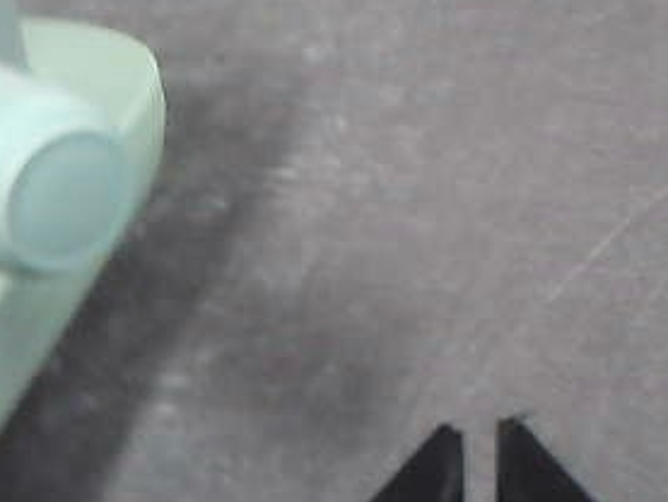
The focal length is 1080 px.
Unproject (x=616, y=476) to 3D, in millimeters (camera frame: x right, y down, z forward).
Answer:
(70, 56, 266)

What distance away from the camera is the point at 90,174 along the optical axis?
18.8 cm

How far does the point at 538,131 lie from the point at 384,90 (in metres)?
0.067

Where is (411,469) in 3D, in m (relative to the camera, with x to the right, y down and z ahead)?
(0.008, 0.022, 0.110)

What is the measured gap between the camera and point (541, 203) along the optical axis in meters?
0.361

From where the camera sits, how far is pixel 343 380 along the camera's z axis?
0.302 meters

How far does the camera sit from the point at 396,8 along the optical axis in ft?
1.618

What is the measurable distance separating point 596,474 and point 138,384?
12.6 cm

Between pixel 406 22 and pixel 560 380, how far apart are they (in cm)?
23.2

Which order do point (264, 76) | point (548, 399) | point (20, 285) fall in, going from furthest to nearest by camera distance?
point (264, 76) → point (548, 399) → point (20, 285)

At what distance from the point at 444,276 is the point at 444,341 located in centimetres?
3.0

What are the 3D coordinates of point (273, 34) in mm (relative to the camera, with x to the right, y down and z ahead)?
(-26, -94, 477)

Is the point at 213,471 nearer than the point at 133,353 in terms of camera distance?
Yes

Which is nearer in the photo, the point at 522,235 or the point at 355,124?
the point at 522,235

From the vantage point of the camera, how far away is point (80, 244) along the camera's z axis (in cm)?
19.2

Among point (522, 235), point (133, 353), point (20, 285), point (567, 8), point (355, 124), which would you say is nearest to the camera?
point (20, 285)

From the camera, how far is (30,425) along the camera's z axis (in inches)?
11.77

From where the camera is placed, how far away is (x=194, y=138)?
410 mm

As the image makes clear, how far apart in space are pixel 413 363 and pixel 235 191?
4.20 inches

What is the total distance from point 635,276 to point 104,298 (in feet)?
0.527

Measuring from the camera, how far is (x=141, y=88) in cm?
33.1

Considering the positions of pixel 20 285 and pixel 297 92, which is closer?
pixel 20 285

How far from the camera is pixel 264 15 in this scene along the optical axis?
494 millimetres
